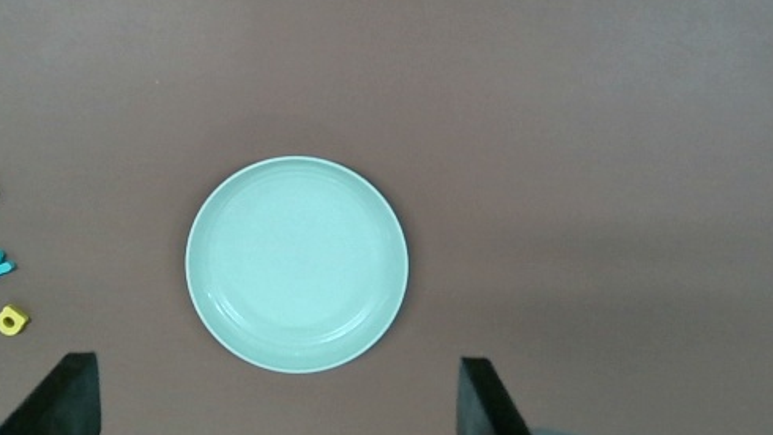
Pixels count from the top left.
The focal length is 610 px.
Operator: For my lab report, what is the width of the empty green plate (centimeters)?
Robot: 19.9 centimeters
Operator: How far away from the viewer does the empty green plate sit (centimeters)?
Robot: 56.1 centimeters
